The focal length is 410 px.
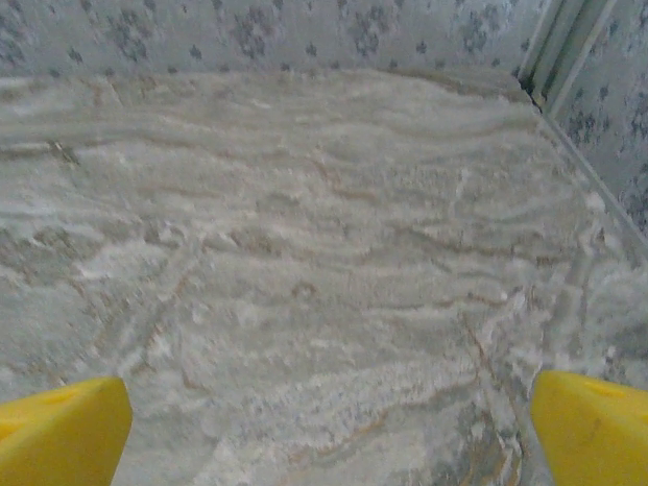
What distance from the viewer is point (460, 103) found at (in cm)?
38.5

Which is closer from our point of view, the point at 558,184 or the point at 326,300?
the point at 326,300

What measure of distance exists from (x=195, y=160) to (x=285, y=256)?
0.400 feet

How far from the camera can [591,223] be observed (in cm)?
29.2

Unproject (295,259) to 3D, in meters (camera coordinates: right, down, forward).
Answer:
(-0.018, 0.010, 0.266)

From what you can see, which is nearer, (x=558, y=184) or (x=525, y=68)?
(x=558, y=184)

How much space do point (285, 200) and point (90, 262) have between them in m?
0.135

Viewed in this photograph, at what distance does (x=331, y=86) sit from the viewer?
0.400 meters

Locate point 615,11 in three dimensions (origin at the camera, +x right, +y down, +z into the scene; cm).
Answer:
(26.3, -20.9, 36.2)

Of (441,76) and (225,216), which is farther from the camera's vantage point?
(441,76)

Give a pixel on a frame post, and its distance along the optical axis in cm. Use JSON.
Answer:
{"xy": [566, 43], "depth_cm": 40.4}

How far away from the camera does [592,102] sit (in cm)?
39.4

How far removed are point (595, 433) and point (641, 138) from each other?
372 mm

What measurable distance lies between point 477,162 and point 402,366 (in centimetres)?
19.2

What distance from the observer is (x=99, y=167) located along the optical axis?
0.317 metres

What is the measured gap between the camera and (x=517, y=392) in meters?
0.214

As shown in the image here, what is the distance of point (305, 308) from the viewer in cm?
24.3

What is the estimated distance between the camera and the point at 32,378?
21.4 centimetres
